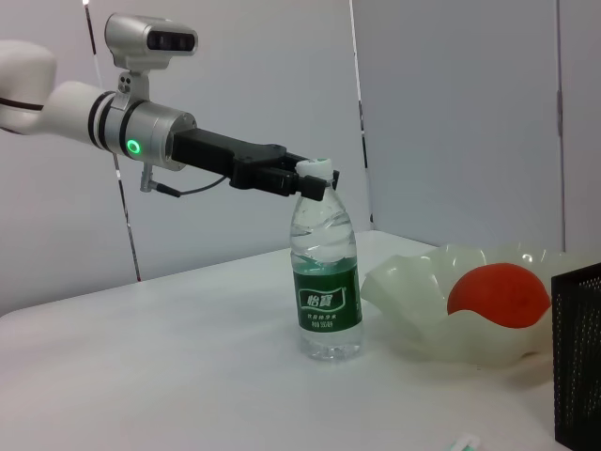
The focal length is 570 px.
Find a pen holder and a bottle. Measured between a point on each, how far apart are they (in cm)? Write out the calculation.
Pen holder: pixel (577, 288), depth ~ 32.7 cm
Bottle: pixel (322, 235), depth ~ 49.6 cm
Difference in the image plane ~ 14.3 cm
Depth difference = 49.6 - 32.7 = 16.9 cm
Distance = sqrt(difference in the image plane**2 + depth difference**2) = sqrt(14.3**2 + 16.9**2) = 22.1 cm
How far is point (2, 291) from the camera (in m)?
0.82
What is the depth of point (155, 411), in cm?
47.2
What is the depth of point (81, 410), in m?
0.49
